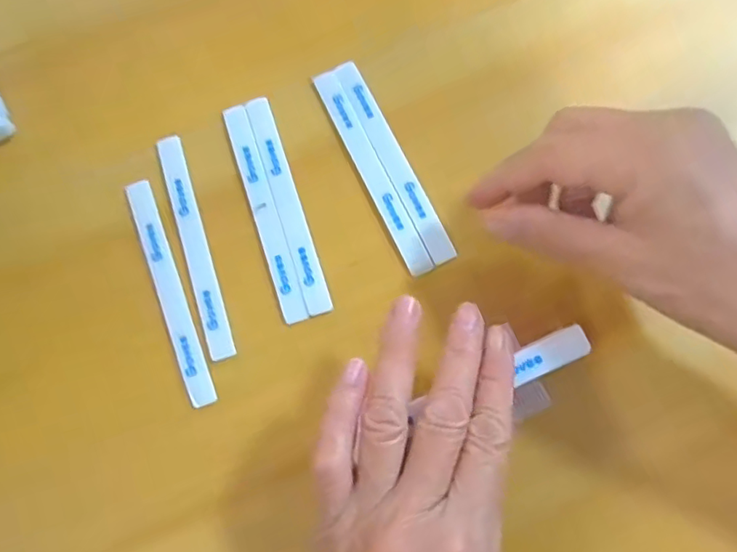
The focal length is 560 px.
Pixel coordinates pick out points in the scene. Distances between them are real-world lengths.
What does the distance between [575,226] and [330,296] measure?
0.392 ft

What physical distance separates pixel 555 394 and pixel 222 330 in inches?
6.53

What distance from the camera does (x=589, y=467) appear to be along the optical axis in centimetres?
26.0

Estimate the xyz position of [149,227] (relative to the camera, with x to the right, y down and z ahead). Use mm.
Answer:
(-112, -25, 284)

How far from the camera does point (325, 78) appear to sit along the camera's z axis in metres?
0.30

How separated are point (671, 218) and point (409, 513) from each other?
133mm

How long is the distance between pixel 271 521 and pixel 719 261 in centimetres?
21.3

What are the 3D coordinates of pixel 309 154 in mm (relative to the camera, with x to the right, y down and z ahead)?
(-31, -64, 291)

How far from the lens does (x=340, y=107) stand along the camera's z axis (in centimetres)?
29.4

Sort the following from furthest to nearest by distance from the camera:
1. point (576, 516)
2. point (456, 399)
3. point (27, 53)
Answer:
1. point (27, 53)
2. point (576, 516)
3. point (456, 399)

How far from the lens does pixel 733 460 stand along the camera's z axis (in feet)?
0.83

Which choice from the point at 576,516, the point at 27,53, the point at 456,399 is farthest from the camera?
the point at 27,53

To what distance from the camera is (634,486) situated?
0.833 ft

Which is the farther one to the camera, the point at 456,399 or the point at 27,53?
the point at 27,53

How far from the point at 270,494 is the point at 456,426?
10.7 centimetres

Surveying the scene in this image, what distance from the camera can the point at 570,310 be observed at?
275 millimetres

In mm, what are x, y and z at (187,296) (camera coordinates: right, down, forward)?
(-90, 10, 278)

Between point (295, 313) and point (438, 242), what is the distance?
79 millimetres

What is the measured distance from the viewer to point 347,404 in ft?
0.68

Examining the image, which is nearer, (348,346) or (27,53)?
(348,346)

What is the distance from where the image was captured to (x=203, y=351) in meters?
0.27

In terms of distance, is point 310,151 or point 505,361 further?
point 310,151

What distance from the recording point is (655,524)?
0.25 meters
